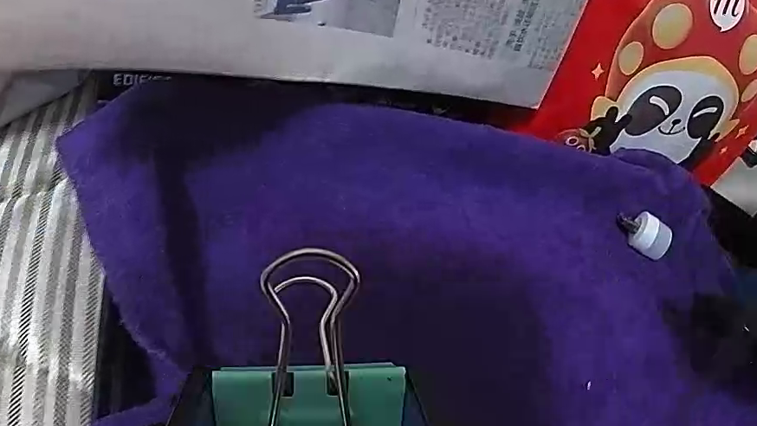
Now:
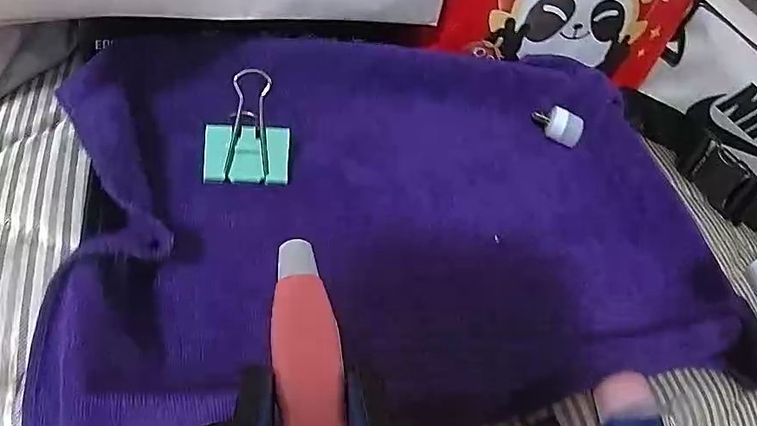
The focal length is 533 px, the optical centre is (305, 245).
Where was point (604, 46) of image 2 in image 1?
[694, 142]
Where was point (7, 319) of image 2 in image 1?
out of view
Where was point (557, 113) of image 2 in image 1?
[646, 221]
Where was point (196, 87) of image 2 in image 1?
[244, 160]
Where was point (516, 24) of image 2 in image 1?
[618, 114]
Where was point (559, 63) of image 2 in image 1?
[653, 161]
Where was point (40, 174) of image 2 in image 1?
[31, 258]
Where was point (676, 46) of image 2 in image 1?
out of view
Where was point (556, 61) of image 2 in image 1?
[650, 158]
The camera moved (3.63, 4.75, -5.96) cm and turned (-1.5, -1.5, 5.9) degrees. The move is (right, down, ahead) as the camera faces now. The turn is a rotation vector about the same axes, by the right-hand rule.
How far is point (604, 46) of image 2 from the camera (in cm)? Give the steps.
Same point in image 1: (694, 142)
Lens distortion: too large to triangulate
Depth by eye ≈ 33.9 cm
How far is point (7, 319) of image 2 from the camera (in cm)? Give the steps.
Same point in image 1: out of view, so can't triangulate
Depth by eye ≈ 19.9 cm
